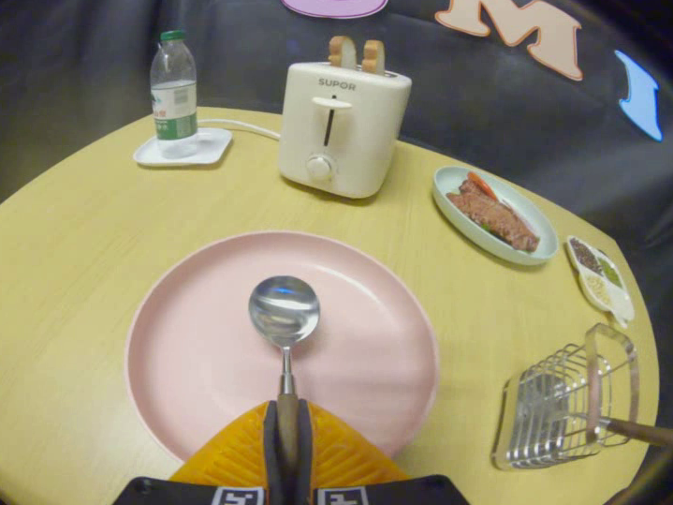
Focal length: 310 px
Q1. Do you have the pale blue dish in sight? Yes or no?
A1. yes

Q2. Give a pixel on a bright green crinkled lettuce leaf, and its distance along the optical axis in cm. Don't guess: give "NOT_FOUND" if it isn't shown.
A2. NOT_FOUND

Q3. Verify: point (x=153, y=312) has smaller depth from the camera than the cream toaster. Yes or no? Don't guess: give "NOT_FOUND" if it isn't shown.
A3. yes

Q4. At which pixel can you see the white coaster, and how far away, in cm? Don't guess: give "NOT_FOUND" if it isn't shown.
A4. (x=183, y=149), 39.2 cm

